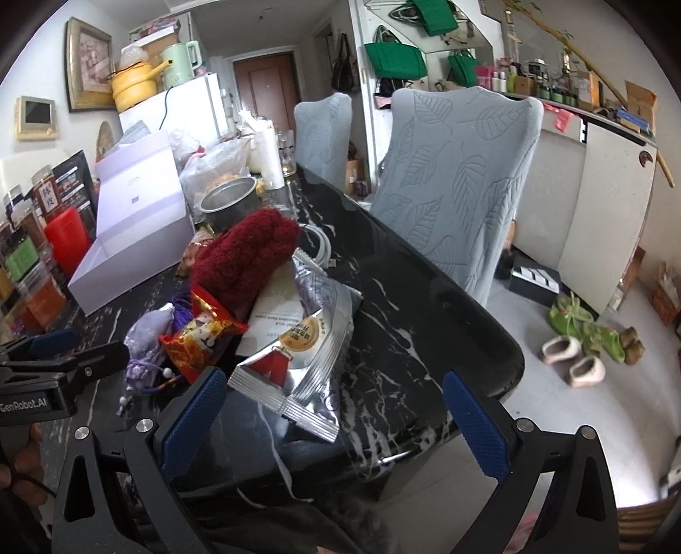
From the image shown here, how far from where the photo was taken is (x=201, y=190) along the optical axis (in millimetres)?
451

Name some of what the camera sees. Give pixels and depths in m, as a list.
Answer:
- silver snack bag [307,345]: 0.133 m

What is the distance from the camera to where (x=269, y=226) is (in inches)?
7.83

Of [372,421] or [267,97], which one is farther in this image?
[267,97]

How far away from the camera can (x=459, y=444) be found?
689 mm

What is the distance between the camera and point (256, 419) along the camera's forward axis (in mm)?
147

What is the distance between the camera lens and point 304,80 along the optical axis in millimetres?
2801

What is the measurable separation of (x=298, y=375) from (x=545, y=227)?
5.127ft

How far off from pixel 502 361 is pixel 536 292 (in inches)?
50.39

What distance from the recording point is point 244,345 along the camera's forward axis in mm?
191

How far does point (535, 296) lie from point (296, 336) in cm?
141.2

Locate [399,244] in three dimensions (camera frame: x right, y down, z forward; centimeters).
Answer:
(7.2, -5.2, 28.4)

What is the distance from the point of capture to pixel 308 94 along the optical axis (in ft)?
9.539

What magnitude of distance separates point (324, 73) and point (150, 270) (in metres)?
3.355

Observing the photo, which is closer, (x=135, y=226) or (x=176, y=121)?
(x=135, y=226)

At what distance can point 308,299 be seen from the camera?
0.519ft

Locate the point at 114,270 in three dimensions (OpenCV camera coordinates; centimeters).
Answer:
(-30.7, -2.8, 26.9)

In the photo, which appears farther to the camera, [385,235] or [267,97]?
[267,97]
